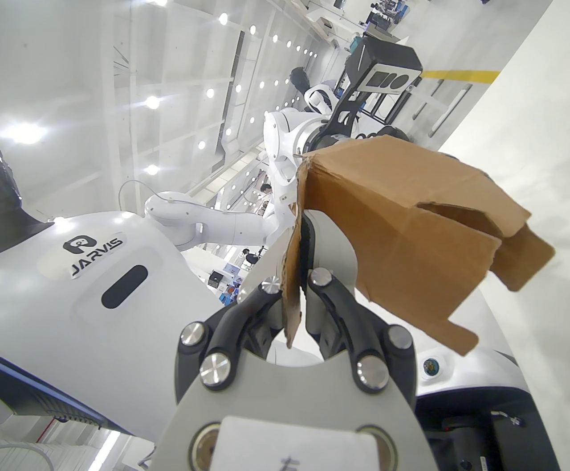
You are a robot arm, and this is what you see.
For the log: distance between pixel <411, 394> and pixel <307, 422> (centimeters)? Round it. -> 3 centimeters
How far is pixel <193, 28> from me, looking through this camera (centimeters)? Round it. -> 401 centimeters
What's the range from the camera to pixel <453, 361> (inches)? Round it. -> 22 inches
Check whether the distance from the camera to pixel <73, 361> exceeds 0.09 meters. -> yep
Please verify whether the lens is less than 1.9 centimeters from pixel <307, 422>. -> nope
